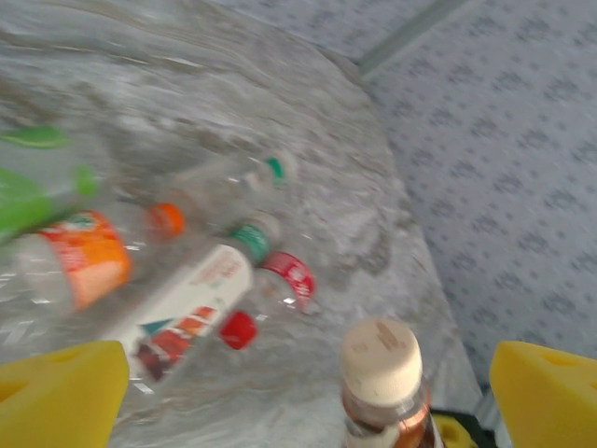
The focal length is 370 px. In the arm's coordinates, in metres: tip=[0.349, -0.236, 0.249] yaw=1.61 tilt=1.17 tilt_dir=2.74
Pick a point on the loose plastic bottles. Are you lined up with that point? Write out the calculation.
Loose plastic bottles: pixel (187, 302)
Going straight down, the gripper lands at: (60, 409)
Offset right in the picture ≈ 0.044 m
Offset up in the picture ≈ 0.066 m
Picture right, in the arm's axes = (cos(yaw), sin(yaw)) = (cos(1.61), sin(1.61)) = (-0.039, 0.999)
Picture up, in the arm's axes = (-sin(yaw), cos(yaw)) = (-0.999, -0.039)
Move = offset right × picture right + offset up × picture up = 0.044 × (-0.039, 0.999) + 0.066 × (-0.999, -0.039) = (-0.068, 0.041) m
Goal = tip + move = (0.349, -0.236) + (-0.068, 0.041) = (0.281, -0.195) m
Length of the move = √((-0.068)² + 0.041²) = 0.079 m
Lined up (within 0.02 m)? 0.079 ≥ 0.02, so no
